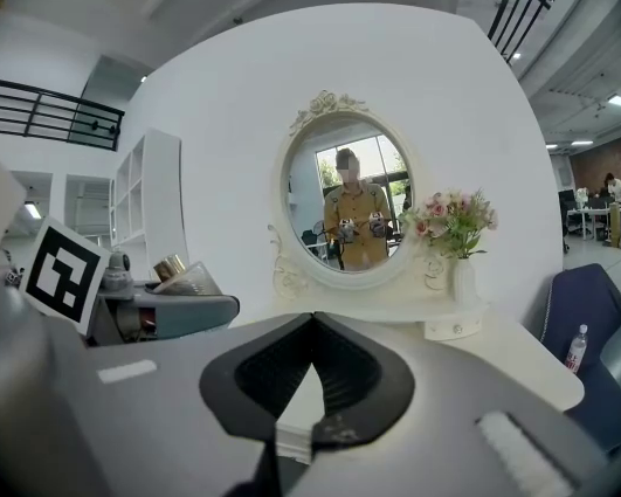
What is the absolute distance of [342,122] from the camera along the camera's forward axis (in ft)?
1.744

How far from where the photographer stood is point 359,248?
23.25 inches

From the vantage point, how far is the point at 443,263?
0.470 m

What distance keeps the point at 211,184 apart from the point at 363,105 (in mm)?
795

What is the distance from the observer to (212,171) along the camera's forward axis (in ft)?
2.606

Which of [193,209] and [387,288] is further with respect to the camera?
[193,209]

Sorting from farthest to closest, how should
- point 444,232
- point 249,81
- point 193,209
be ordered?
point 193,209 > point 249,81 > point 444,232

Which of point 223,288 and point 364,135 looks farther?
point 223,288

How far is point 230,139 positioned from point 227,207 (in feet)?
1.106

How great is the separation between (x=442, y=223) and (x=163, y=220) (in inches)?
50.62

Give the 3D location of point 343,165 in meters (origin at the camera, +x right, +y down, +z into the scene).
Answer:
(0.115, -0.287, 0.563)

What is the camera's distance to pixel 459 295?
39.9 centimetres

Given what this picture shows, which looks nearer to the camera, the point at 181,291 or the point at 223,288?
the point at 181,291

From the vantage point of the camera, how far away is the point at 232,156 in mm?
722

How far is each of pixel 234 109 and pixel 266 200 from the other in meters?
0.547

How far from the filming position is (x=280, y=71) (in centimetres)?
55.9

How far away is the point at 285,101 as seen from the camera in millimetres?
571

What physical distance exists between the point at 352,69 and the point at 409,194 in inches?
20.64

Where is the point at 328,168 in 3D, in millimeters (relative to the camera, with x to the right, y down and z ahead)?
(63, -283, 586)

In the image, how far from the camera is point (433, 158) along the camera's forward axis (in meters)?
0.434

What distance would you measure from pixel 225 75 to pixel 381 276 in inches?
52.94

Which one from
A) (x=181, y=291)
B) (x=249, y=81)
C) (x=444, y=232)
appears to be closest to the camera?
(x=181, y=291)

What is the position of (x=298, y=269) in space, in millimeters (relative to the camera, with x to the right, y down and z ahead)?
(-44, 79, 662)
